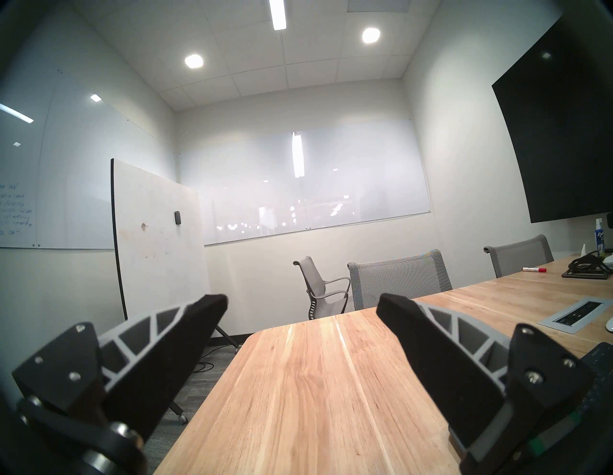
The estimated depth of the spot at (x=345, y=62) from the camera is 2.5 m.
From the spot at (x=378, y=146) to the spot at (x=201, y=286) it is 2.6 m.
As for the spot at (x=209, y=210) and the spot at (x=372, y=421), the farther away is the spot at (x=209, y=210).
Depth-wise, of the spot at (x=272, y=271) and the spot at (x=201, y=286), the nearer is the spot at (x=201, y=286).
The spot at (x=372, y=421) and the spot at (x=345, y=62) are 3.2 m apart.
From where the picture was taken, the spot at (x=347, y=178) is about 2.8 m away.
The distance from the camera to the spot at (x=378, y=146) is 2.8 m.
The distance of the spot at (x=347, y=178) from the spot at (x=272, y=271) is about 1.4 m.
